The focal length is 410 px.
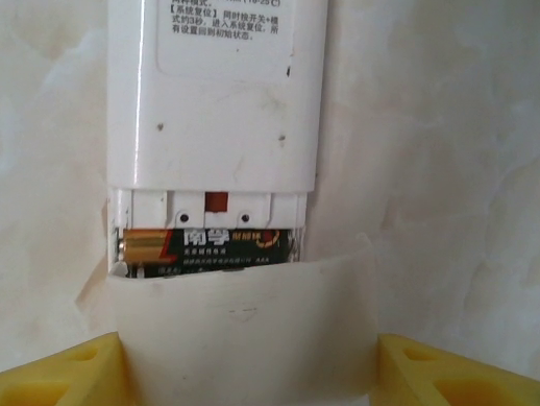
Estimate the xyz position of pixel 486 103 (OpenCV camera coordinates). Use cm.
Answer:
(7.3, -3.3, 14.1)

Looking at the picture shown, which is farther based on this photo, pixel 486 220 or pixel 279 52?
pixel 486 220

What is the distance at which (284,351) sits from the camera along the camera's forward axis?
8.2cm

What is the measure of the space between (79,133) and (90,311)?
1.92 inches

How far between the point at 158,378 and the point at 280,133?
0.204 ft

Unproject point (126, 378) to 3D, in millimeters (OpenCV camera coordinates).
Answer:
(-32, 39, 90)

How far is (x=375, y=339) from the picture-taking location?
0.290 feet

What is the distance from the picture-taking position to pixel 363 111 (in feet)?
0.419

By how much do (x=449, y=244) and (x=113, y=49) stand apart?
12.2 cm

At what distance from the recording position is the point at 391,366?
0.269 ft

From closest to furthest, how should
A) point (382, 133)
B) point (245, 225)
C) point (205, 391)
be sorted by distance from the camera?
point (205, 391) < point (245, 225) < point (382, 133)

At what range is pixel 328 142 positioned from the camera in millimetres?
126

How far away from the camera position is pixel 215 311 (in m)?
0.079

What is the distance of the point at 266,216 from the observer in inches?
4.16

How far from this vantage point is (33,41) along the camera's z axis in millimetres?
97

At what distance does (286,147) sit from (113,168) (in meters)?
0.042

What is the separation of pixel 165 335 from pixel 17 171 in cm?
5.9

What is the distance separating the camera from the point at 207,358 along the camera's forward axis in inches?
3.23

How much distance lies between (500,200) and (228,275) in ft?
0.380

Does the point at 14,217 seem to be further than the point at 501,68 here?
No

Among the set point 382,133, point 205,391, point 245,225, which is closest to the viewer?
point 205,391

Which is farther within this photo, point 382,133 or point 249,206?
point 382,133

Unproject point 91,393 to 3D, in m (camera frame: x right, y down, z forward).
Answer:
(-0.031, 0.033, 0.069)
